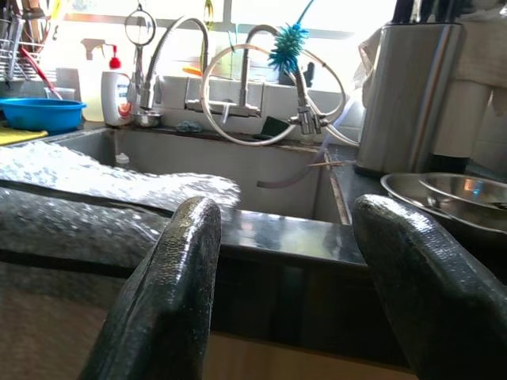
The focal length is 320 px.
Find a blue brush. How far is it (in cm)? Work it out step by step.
Position in the image: (289, 43)
Endpoints: (281, 30), (306, 39)
Span in pixels = √((306 - 281)² + (39 - 30)²) = 27 px
Actual span ≈ 4.8 cm
Depth = focal length · actual span / span in pixels = 320 · 4.8 / 27 = 56.9 cm
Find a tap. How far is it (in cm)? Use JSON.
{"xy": [148, 93], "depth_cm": 60.7}
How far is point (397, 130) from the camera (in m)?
0.498
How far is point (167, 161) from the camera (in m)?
0.808
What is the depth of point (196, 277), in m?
0.066
